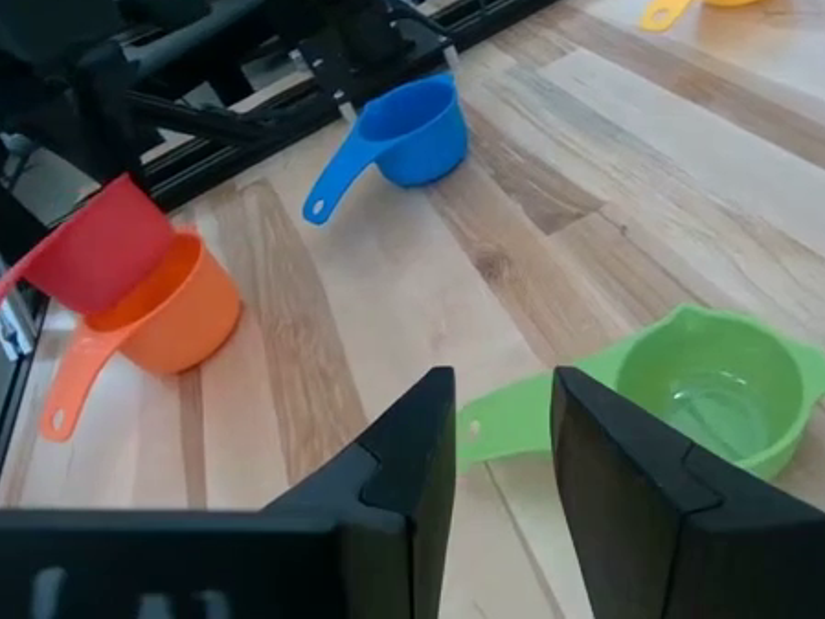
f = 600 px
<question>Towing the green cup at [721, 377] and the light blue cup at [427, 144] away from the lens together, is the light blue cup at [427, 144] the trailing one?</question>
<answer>No</answer>
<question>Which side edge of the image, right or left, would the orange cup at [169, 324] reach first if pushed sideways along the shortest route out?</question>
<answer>Left</answer>
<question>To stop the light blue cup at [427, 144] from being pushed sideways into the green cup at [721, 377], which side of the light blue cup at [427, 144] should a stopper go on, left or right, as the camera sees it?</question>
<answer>Right</answer>
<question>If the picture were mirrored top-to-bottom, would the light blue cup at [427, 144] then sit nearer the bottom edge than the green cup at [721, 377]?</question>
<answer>Yes</answer>
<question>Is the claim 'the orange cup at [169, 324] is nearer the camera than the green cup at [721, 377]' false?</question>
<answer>Yes</answer>
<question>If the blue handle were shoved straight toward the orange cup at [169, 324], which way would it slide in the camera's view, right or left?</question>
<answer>Left</answer>
